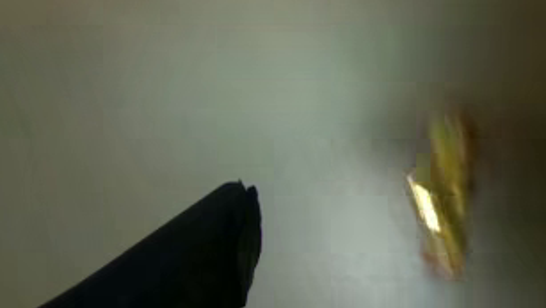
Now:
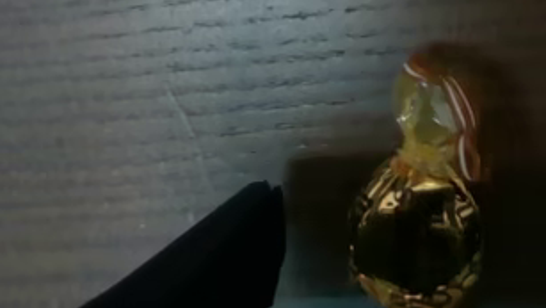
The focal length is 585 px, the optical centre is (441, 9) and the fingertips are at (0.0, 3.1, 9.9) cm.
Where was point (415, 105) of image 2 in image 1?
[441, 130]
